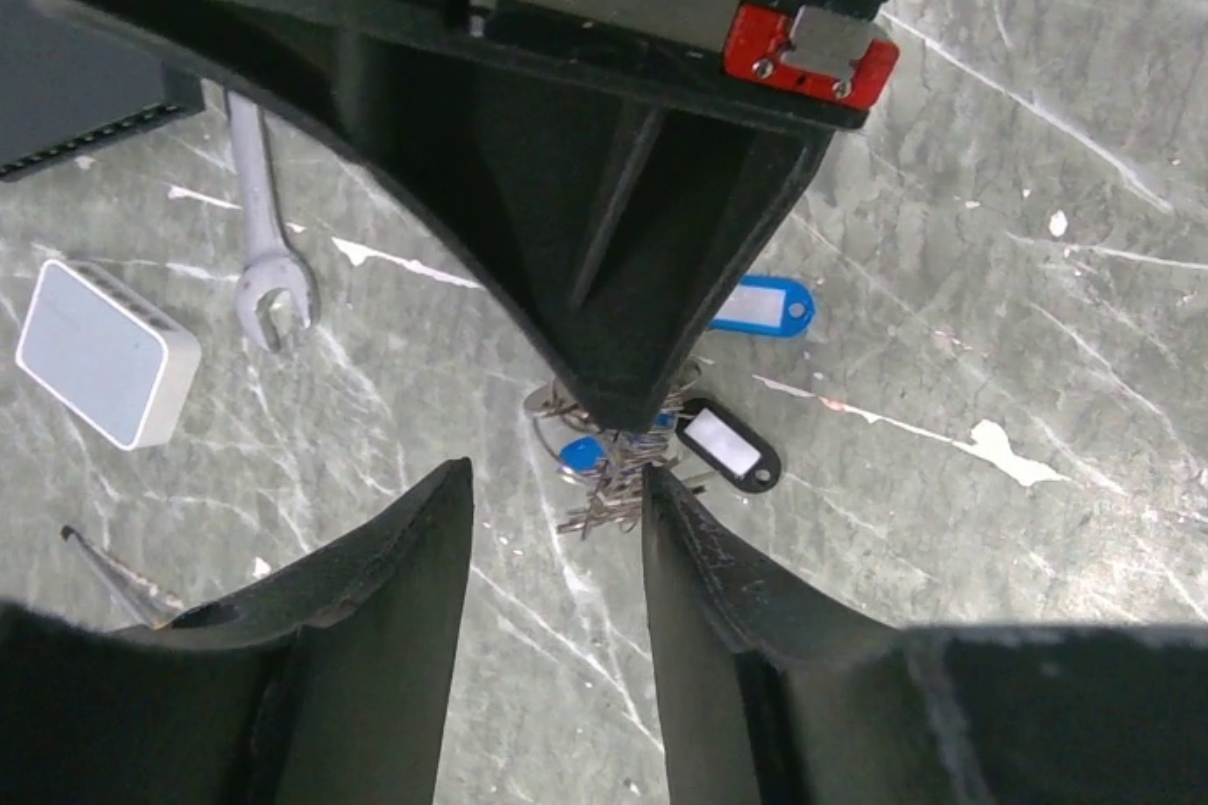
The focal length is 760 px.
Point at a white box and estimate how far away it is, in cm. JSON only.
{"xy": [111, 356], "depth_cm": 40.1}
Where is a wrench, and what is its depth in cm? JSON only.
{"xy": [276, 270], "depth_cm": 37.5}
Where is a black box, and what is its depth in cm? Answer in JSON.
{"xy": [60, 90], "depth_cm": 39.5}
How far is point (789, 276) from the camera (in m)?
0.296
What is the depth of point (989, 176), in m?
0.269
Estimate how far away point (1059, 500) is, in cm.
27.0
